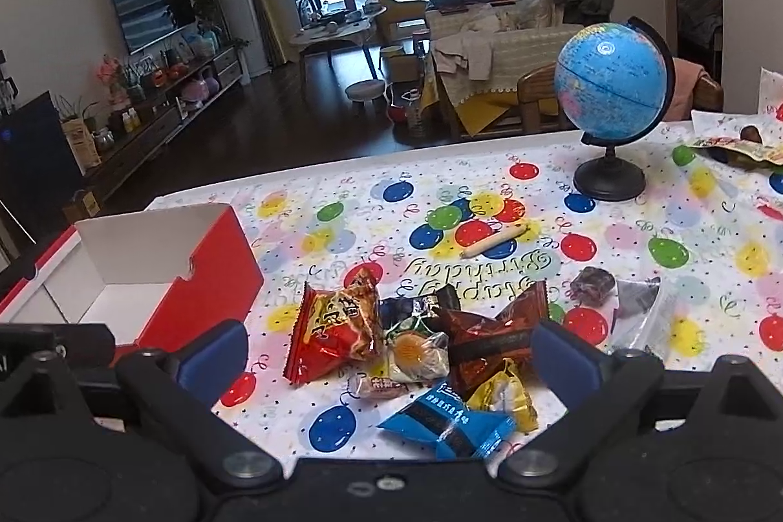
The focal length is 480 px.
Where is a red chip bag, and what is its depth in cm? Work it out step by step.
Position in the image: (339, 325)
Endpoints: (319, 291), (339, 365)
Apparent size = sqrt((339 - 319)^2 + (365 - 291)^2) = 77 px
True size: about 6.9 cm
Depth = focal length * true size / apparent size = 480 * 6.9 / 77 = 43.0 cm
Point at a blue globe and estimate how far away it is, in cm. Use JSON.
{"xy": [612, 74], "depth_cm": 45.8}
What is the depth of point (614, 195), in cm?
54.6
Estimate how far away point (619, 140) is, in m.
0.542
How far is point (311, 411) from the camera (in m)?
0.382
